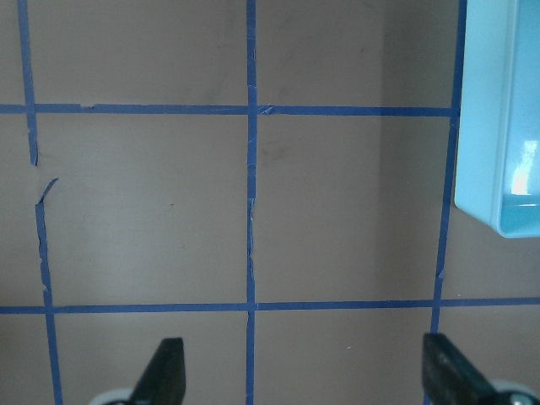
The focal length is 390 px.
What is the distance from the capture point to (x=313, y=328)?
50.5cm

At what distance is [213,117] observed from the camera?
17.54 inches

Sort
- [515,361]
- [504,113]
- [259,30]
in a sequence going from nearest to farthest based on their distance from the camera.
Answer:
[504,113] < [259,30] < [515,361]

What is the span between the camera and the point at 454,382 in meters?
0.12

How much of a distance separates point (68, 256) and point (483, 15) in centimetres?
53.1

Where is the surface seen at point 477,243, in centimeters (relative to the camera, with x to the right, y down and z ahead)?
(26.0, 5.2, 49.5)

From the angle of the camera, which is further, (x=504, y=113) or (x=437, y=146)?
(x=437, y=146)

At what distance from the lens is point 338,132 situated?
1.500ft

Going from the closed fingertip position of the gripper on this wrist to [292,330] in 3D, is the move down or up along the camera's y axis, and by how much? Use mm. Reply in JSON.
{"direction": "down", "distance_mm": 106}

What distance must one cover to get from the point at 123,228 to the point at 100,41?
209 millimetres

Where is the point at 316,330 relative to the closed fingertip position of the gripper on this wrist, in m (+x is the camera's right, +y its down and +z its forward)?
(0.046, 0.107, 0.346)

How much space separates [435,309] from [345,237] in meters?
0.16

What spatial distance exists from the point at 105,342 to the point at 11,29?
37.4 centimetres

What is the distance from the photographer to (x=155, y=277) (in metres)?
0.48

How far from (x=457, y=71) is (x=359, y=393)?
0.43 meters

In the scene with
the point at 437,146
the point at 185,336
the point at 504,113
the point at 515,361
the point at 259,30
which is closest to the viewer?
the point at 504,113

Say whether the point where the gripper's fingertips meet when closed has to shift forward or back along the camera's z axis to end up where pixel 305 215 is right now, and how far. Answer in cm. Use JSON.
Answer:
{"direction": "forward", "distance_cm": 31.5}

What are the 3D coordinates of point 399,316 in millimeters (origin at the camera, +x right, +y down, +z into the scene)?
(166, 148, 509)

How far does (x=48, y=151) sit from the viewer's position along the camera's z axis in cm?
44.2

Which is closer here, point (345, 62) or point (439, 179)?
point (345, 62)

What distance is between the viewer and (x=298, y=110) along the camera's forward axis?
45.0 centimetres

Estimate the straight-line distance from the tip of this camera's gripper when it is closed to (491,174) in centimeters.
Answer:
32.4

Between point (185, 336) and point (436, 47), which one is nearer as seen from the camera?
point (436, 47)

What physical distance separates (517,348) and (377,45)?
0.44 m

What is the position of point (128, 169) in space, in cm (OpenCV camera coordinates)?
(-16.5, -3.8, 45.2)

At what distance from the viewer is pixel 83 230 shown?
463mm

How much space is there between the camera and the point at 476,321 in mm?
517
